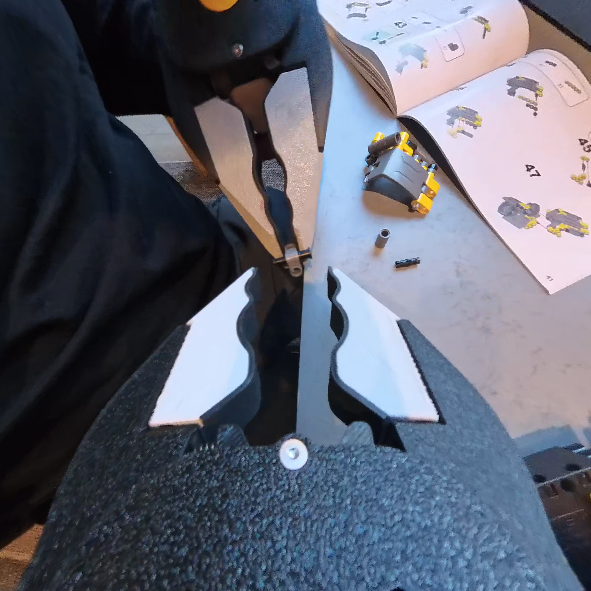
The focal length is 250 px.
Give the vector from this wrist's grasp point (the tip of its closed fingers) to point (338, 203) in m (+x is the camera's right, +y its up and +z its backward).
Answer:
(0.035, 0.060, -0.047)

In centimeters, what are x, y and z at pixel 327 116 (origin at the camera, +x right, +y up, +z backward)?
(1.7, 9.5, -13.1)

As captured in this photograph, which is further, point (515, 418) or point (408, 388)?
point (515, 418)

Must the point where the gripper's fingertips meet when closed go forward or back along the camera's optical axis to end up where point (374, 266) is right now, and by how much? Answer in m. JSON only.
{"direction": "forward", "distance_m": 0.029}

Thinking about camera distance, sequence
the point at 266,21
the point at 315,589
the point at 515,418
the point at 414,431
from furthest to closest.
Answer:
1. the point at 515,418
2. the point at 266,21
3. the point at 414,431
4. the point at 315,589

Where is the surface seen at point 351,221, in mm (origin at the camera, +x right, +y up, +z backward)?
(43, 58, -194)

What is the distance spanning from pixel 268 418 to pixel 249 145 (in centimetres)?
20.9

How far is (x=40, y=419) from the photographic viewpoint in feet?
0.48

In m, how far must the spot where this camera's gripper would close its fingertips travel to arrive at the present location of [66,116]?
0.17

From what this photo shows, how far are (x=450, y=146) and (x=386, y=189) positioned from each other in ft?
0.18

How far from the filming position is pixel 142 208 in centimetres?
18.2

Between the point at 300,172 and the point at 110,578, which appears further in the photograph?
the point at 300,172

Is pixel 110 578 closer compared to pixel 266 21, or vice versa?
pixel 110 578

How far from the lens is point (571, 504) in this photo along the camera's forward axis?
0.355 ft

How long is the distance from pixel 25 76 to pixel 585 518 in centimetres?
35.0

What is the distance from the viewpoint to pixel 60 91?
153 millimetres

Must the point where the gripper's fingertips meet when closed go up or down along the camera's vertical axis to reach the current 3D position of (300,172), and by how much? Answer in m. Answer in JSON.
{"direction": "up", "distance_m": 0.055}

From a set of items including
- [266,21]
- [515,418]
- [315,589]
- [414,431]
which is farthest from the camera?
[515,418]

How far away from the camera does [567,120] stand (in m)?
0.19

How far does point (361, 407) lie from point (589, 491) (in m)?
0.13

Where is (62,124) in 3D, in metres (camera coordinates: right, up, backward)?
(-0.144, 0.105, -0.153)

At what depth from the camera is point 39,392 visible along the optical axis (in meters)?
0.13

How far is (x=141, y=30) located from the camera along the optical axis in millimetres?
203

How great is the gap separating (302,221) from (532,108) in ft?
0.68

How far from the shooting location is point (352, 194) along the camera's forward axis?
20.0 cm

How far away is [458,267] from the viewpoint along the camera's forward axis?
0.574ft

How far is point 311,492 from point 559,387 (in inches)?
7.33
